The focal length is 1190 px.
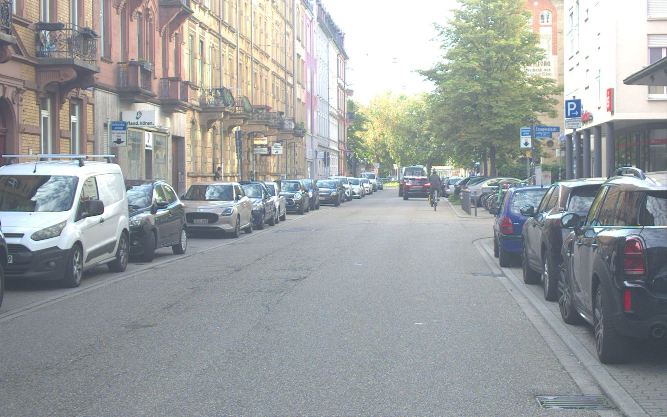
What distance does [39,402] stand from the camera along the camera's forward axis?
8121 mm

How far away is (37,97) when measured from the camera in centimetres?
2896

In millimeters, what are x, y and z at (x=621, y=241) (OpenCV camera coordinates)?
(2276, 288, 9345)

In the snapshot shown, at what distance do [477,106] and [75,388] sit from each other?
63.0 m

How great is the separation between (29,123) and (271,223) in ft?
31.1

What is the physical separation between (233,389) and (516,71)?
55.7 meters

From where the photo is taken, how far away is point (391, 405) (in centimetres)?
809

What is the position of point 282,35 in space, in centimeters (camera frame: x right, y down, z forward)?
(-310, -1053, 7503)

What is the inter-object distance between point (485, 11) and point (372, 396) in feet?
184

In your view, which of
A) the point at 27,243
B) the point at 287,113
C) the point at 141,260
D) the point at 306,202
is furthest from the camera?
the point at 287,113

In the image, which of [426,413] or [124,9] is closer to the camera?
[426,413]

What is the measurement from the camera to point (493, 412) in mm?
7913

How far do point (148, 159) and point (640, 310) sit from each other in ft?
107

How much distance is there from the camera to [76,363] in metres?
9.87

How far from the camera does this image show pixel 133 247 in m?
19.5

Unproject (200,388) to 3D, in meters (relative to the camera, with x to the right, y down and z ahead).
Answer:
(-0.93, 1.30, 8.45)

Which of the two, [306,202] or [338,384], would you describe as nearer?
[338,384]

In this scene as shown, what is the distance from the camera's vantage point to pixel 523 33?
63.2 meters

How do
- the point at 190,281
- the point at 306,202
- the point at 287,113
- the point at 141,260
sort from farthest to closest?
the point at 287,113 > the point at 306,202 > the point at 141,260 > the point at 190,281

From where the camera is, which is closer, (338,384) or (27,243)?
(338,384)

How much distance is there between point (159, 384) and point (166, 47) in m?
35.2

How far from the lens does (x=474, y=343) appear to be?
1105cm

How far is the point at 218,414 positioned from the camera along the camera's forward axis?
7668 millimetres
